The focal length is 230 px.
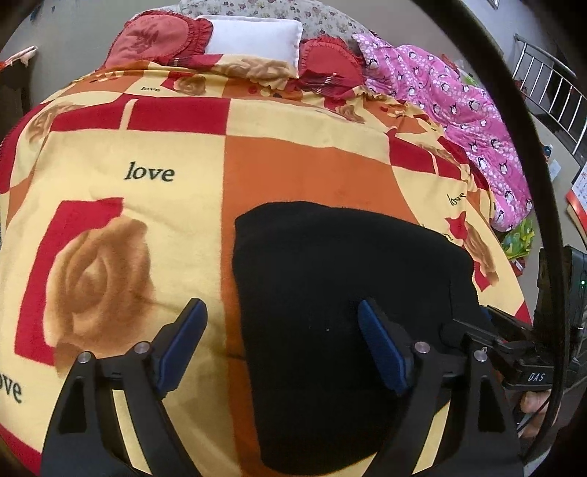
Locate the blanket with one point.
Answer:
(147, 220)

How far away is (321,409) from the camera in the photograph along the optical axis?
0.087 meters

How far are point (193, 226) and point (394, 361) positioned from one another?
0.550 feet

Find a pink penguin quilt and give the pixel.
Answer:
[458,102]

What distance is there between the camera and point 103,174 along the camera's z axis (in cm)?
17.6

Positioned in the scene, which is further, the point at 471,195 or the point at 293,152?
the point at 471,195

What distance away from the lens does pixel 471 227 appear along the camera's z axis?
316 mm

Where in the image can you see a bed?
[330,33]

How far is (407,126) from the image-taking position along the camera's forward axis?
62.0cm

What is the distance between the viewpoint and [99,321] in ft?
0.349

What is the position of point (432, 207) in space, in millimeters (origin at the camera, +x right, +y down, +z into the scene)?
(242, -54, 304)

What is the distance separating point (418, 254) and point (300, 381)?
0.120 m

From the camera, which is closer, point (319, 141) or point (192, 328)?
point (192, 328)

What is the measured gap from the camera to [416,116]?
76.4 centimetres

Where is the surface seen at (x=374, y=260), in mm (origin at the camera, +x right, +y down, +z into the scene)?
(60, 13, 138)

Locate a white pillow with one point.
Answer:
[253, 37]

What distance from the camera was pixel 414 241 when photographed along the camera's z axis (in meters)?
0.149

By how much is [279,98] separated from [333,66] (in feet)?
0.915

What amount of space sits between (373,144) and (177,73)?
0.605m

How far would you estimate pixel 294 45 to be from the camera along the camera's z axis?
586 mm
